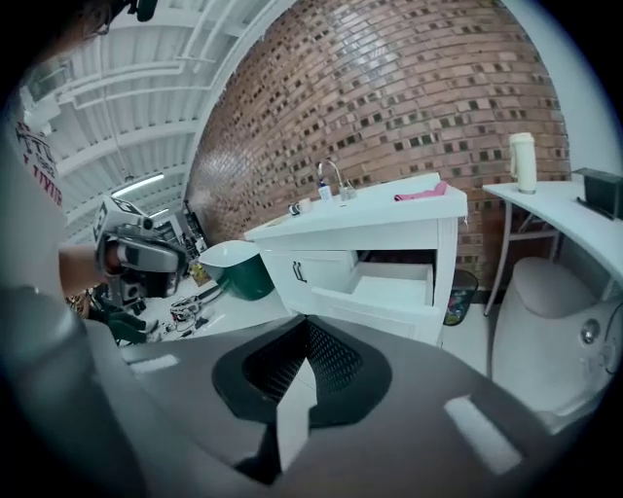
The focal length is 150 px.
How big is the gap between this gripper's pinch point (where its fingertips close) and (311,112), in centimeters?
132.6

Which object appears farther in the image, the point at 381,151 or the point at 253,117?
the point at 253,117

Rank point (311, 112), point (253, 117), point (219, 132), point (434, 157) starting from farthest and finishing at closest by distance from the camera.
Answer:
point (219, 132) > point (253, 117) > point (311, 112) > point (434, 157)

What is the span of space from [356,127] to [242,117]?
1.367 meters

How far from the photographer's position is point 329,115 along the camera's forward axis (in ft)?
2.787

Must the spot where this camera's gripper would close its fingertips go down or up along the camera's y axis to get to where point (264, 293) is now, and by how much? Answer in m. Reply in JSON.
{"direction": "down", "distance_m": 0.517}

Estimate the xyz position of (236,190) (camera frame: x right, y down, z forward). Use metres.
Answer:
(-1.055, -0.756, 1.878)

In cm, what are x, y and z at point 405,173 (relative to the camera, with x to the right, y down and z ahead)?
(60.0, -44.6, 78.9)

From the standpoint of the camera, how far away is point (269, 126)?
3.812ft

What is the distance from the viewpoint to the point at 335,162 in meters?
1.000

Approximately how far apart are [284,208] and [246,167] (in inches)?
29.56

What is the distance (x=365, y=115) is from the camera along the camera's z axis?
0.739 m

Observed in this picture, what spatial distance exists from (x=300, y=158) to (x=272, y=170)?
0.381 meters

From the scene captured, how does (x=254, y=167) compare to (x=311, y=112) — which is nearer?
(x=311, y=112)

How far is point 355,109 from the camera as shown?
0.745 m

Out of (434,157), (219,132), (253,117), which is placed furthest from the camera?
(219,132)

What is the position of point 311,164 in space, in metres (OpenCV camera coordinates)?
(0.001, -0.642, 1.113)

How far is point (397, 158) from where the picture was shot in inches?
30.32

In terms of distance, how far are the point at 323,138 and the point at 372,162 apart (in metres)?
0.408

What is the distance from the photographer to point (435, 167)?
0.669 metres

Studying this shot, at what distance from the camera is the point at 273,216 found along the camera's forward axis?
5.385ft

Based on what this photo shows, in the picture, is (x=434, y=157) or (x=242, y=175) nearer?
(x=434, y=157)

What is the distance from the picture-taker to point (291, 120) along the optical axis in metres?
1.017

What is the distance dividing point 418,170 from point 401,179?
11.9 centimetres

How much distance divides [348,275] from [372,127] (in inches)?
36.49

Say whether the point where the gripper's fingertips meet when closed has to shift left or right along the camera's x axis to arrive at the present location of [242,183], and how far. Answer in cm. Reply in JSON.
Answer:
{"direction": "left", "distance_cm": 87.3}

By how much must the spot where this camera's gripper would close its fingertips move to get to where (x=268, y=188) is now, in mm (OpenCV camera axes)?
(-454, -653, 1393)
